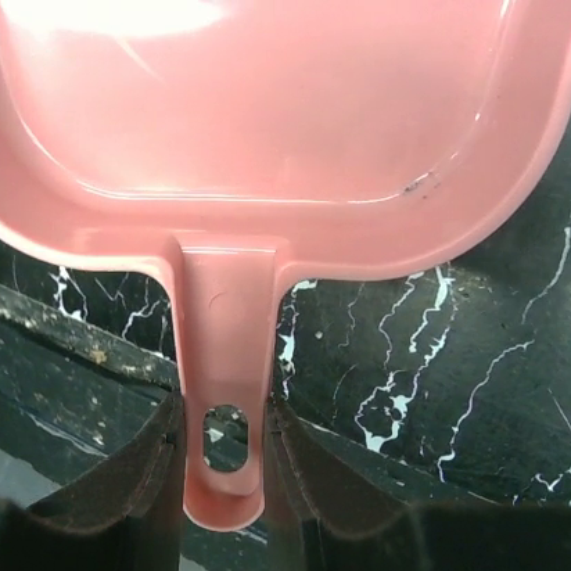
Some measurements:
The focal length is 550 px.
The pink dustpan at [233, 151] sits 14.3 centimeters from the camera.
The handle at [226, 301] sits 13.8 centimeters from the camera.
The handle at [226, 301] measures 2.3 centimeters across.
